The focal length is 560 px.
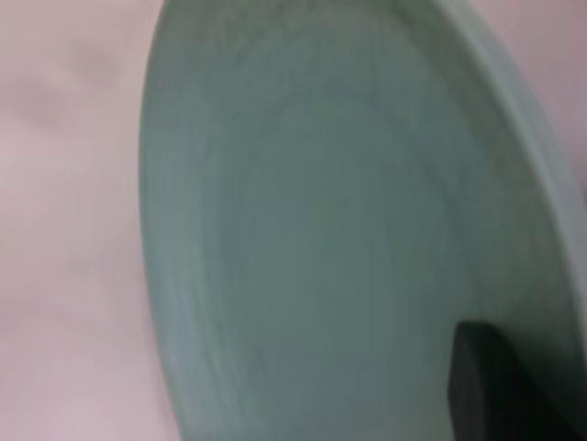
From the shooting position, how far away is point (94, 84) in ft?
1.382

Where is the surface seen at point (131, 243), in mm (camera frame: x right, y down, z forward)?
(-108, 13, 384)

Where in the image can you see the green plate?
(321,230)

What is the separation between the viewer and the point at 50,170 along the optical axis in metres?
0.387

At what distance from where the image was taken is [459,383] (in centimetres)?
11.9

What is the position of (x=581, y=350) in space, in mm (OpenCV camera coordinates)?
(57, 24, 109)

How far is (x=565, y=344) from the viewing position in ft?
0.370

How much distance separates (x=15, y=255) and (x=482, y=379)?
1.097 feet

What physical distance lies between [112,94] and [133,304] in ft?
0.533

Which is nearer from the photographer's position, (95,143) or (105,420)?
(105,420)

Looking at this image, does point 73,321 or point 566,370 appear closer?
point 566,370

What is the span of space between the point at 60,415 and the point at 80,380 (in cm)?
2.2

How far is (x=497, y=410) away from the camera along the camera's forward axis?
90 millimetres

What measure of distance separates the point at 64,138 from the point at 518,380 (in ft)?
1.216

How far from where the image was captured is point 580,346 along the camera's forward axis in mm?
110

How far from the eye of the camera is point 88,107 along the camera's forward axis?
412 mm

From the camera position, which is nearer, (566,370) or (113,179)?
(566,370)

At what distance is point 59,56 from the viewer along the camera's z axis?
0.422m
